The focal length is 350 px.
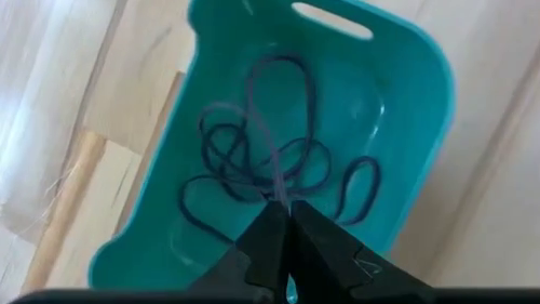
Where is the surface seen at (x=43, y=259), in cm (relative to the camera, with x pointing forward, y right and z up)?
(21.2, -14.3, -6.7)

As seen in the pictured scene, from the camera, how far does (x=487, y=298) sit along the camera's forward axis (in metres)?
0.036

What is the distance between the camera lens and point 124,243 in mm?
158

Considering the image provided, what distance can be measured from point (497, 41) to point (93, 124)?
21.9cm

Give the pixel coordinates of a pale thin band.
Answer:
(269, 152)

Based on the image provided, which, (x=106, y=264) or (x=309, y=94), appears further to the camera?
(x=309, y=94)

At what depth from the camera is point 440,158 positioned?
0.584 feet

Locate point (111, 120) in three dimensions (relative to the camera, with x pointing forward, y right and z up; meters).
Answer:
(0.201, -0.093, 0.018)

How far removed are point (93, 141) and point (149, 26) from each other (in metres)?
0.075

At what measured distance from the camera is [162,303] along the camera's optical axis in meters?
0.034

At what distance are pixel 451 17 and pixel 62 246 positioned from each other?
9.97 inches

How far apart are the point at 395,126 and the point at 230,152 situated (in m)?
0.084

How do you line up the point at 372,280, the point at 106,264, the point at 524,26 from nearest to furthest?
1. the point at 372,280
2. the point at 106,264
3. the point at 524,26

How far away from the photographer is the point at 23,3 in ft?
0.671

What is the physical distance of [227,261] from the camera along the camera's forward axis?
0.222 feet

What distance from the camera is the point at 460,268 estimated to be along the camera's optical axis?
7.07 inches

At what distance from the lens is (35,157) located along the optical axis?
0.209 meters

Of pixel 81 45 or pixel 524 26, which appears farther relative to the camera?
pixel 81 45
